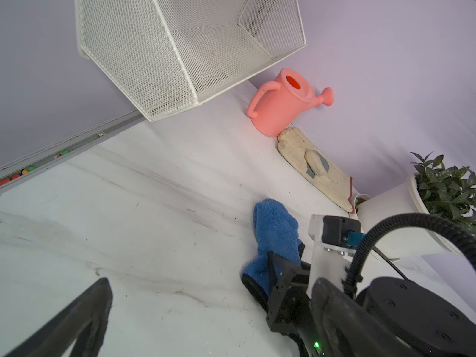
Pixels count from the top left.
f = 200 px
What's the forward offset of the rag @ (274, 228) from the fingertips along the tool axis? For the fingertips to be even with the rag @ (274, 228), the arm must advance 196 mm.
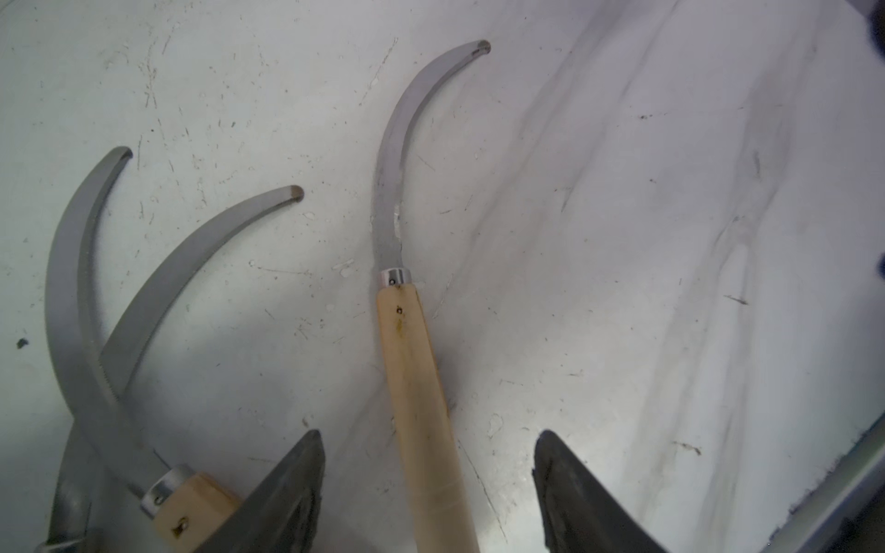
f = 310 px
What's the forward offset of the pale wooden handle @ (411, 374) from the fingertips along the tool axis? For the fingertips to be even with the pale wooden handle @ (411, 374), the arm must advance 36 mm.
